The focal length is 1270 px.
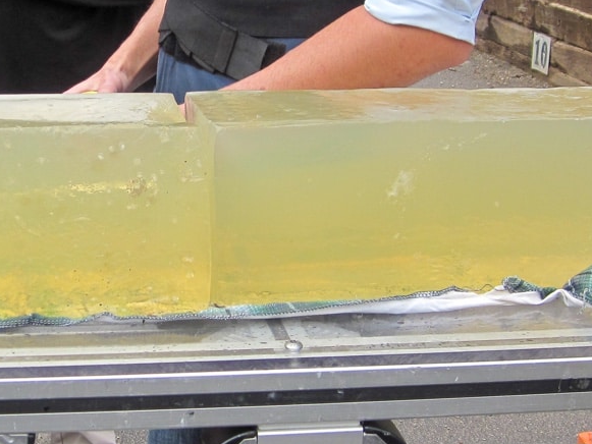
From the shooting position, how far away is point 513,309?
1.50 metres

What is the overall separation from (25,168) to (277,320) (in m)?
0.33

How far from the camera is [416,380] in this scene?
1.33 metres

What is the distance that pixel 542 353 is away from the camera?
4.49ft

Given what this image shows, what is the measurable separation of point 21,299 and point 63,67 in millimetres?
1966

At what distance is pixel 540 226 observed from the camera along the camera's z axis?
1539mm

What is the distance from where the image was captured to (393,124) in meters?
1.45

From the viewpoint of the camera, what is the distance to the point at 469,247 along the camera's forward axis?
4.98ft

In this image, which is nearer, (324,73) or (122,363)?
(122,363)

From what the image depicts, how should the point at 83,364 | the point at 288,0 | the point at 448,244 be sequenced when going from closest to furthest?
the point at 83,364
the point at 448,244
the point at 288,0

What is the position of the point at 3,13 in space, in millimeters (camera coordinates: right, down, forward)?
(-765, -547, 3256)

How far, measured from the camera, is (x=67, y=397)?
126cm

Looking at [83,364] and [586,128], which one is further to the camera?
[586,128]

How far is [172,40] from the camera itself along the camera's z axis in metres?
2.06

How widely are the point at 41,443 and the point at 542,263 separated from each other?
2.16m

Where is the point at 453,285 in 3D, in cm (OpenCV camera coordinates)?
(19, 7, 153)

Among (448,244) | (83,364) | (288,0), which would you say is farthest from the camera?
(288,0)

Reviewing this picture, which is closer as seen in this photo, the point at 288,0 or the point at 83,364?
the point at 83,364

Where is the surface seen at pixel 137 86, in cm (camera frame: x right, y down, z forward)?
(-30, -26, 239)

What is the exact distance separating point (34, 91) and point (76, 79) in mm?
116

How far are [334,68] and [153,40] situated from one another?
640 millimetres

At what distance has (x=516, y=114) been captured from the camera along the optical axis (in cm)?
152

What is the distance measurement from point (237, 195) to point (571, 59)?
5895mm
